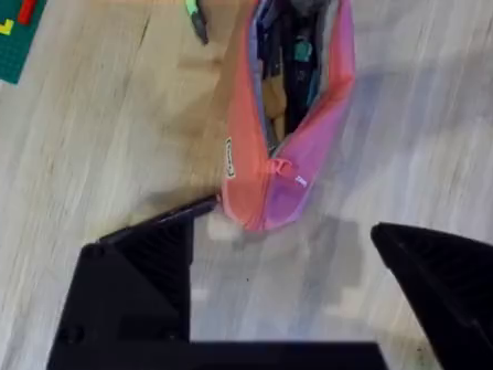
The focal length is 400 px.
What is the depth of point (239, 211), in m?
0.370
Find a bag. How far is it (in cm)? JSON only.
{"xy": [296, 64], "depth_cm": 38.6}
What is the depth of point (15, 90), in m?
0.441
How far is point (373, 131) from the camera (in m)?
0.401
